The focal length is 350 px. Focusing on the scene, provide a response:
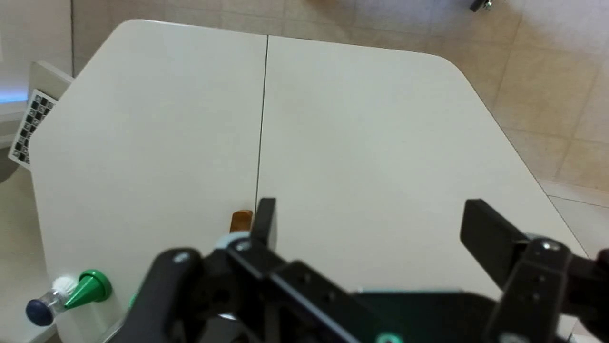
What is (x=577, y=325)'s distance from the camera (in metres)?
0.476

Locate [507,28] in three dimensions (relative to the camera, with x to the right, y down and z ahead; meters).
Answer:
(0.554, -0.396, 0.959)

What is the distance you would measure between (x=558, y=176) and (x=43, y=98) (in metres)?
1.424

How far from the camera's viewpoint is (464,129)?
1.377 feet

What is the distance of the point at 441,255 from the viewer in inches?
18.75

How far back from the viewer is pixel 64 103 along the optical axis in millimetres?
578

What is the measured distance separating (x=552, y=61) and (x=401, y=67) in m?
0.793

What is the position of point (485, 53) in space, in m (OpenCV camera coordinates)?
(0.508, -0.338, 0.991)

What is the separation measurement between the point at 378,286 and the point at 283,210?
0.591ft

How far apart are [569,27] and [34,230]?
4.991 ft

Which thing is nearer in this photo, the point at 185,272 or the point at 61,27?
the point at 185,272

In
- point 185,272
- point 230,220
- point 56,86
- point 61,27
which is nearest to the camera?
point 185,272

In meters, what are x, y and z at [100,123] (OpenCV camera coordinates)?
(-0.334, -0.080, 0.568)

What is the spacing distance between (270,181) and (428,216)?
0.225 metres

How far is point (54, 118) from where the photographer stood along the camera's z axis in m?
0.595

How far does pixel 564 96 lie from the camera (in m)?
0.971

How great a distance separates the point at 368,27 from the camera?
3.456 feet

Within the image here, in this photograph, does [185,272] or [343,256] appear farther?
[343,256]

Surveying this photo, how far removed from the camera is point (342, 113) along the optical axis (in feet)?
1.494

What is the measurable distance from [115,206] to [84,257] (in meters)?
0.153

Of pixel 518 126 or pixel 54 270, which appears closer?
pixel 54 270

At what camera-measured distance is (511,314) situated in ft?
0.251

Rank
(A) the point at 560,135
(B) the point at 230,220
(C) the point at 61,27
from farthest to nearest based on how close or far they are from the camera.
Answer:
1. (C) the point at 61,27
2. (A) the point at 560,135
3. (B) the point at 230,220
